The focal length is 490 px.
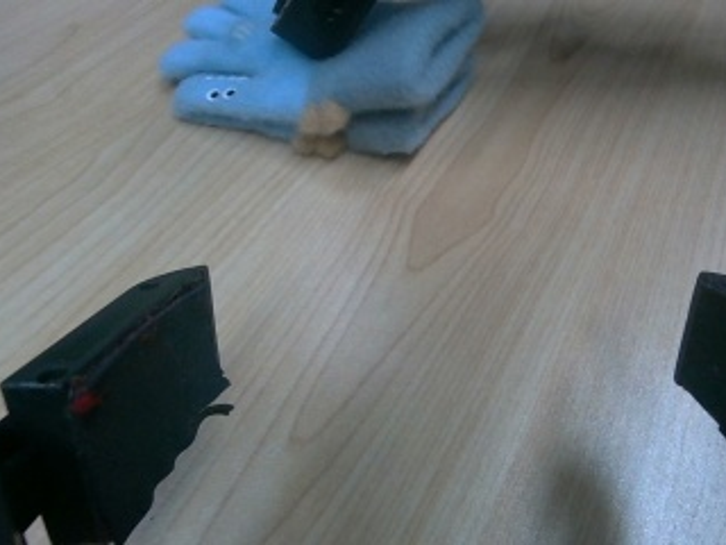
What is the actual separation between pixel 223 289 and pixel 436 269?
64mm

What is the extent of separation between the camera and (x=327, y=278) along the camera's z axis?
14.9cm

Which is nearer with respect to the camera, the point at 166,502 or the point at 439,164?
the point at 166,502

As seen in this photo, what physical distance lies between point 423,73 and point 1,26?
0.778ft

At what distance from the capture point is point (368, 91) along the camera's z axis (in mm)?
163

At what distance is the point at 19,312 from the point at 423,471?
0.126 metres

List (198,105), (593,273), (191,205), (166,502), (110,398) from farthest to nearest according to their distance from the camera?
(198,105) → (191,205) → (593,273) → (166,502) → (110,398)

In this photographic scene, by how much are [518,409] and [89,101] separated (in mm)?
211

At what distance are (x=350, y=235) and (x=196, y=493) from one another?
0.083 meters

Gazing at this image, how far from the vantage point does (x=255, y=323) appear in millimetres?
142

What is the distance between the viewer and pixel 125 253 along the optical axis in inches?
6.39

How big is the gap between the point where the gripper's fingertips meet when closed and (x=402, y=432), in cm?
3.3

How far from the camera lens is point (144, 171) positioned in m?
0.186

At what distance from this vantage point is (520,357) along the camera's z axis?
12.8 cm

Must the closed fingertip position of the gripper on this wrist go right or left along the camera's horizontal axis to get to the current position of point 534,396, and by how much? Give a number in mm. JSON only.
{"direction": "right", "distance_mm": 25}

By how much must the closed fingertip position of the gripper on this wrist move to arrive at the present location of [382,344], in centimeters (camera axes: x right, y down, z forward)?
(-1.3, 1.2, 2.2)

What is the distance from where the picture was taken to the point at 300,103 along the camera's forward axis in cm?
17.8

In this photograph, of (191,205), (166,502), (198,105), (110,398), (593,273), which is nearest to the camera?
(110,398)

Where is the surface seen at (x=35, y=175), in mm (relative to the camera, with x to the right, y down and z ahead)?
(-120, -35, 189)

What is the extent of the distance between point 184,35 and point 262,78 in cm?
8.1

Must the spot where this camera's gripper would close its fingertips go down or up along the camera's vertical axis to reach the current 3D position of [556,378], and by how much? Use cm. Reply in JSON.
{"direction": "down", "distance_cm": 2.0}

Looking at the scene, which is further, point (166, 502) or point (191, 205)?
point (191, 205)

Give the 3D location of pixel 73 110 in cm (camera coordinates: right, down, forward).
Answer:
(-12.0, -6.8, 21.4)

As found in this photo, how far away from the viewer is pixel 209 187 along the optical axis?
0.178 meters

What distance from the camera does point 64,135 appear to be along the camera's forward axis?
0.667 feet

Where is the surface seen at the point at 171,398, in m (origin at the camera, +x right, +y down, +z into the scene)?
(-0.029, 0.019, 0.076)

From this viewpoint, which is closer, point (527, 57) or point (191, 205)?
point (191, 205)
